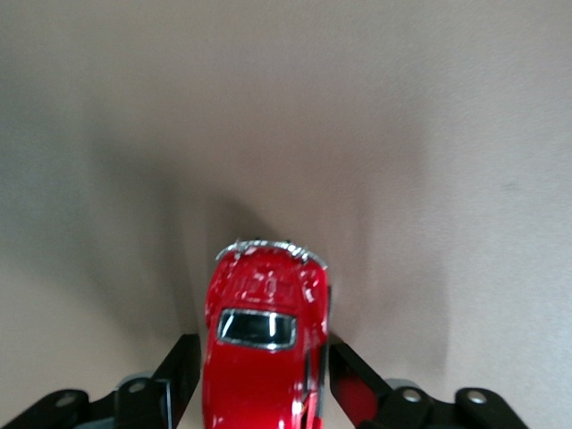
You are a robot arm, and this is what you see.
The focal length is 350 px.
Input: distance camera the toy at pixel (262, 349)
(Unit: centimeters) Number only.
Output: 11.3
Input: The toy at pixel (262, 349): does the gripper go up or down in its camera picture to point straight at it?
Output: up
